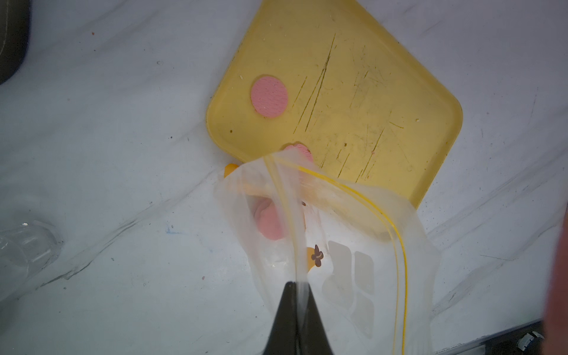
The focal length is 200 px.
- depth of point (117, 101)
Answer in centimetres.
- 20.5 cm.
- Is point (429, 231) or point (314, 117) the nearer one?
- Point (314, 117).
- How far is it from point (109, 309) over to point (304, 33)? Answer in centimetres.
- 38.0 cm.
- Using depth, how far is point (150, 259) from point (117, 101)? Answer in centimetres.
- 16.8 cm.
